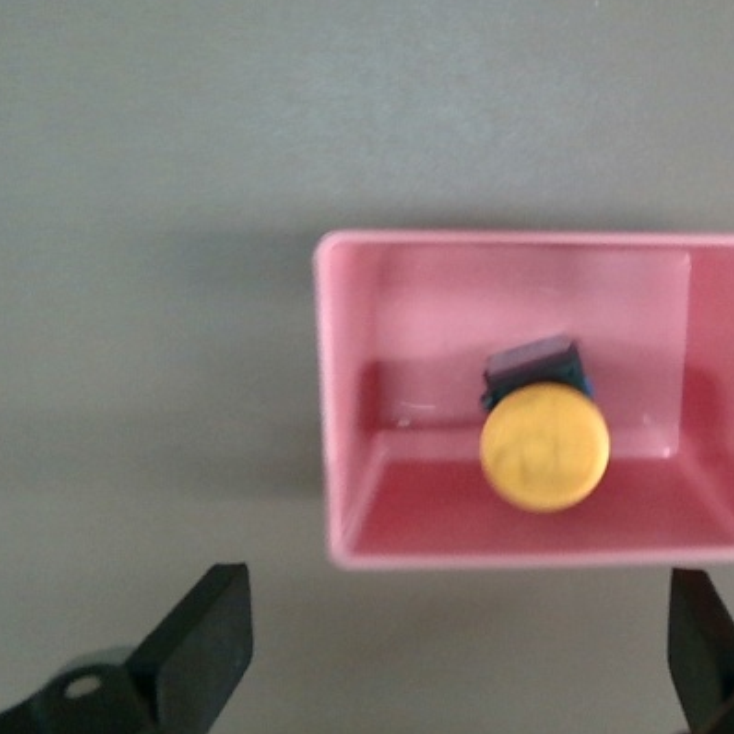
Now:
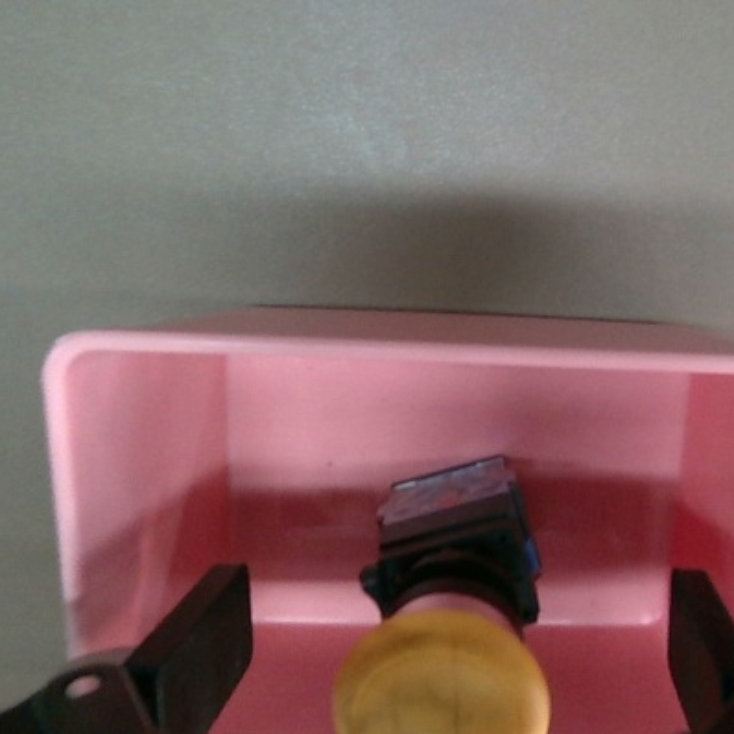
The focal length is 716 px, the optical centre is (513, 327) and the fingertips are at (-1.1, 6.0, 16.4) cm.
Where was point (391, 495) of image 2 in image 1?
[491, 359]
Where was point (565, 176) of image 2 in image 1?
[598, 139]
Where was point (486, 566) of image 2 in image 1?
[563, 383]
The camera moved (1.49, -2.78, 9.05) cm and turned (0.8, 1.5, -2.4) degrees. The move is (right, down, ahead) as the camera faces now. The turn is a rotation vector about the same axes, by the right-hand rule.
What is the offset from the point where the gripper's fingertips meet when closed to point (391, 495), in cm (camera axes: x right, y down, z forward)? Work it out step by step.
Same point in image 1: (491, 359)
Lens distortion: small
With the camera's turn undone = (491, 359) rotated by (-0.8, -1.5, 2.4) degrees = (471, 368)
Shift in y = 368 − 495 = -127 px
Pixels from centre = 368 − 327 = 41 px
Depth = (focal length × move down − pixels from centre × move ahead) / shift = (716 × (-2.78) − 41 × 9.05) / (-127) = (-1990.48 − 371.05) / (-127) = -2361.53 / (-127) = 18.6 cm
Right of the camera = (x − centre x) × depth / focal length = (391 − 513) × 18.6 / 716 = -3.2 cm
Down from the camera = (y − centre y) × depth / focal length = (495 − 327) × 18.6 / 716 = 4.4 cm
Offset = (right, down, depth) − fingertips = (-3.2, 4.4, 18.6) − (-1.1, 6.0, 16.4) = (-2.1, -1.6, 2.2) cm
Would the fingertips close on that exact spot? no
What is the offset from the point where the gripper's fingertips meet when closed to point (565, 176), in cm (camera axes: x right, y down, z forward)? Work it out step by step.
Same point in image 1: (598, 139)
Lens distortion: small
With the camera's turn undone = (598, 139) rotated by (-0.8, -1.5, 2.4) degrees = (586, 153)
Shift in y = 153 − 176 = -23 px
Pixels from centre = 153 − 327 = -174 px
Depth = (focal length × move down − pixels from centre × move ahead) / shift = (716 × (-2.78) − (-174) × 9.05) / (-23) = (-1990.48 − (-1574.7)) / (-23) = -415.78 / (-23) = 18.1 cm
Right of the camera = (x − centre x) × depth / focal length = (565 − 513) × 18.1 / 716 = 1.3 cm
Down from the camera = (y − centre y) × depth / focal length = (176 − 327) × 18.1 / 716 = -3.8 cm
Offset = (right, down, depth) − fingertips = (1.3, -3.8, 18.1) − (-1.1, 6.0, 16.4) = (2.4, -9.8, 1.7) cm
Would the fingertips close on that exact spot? no
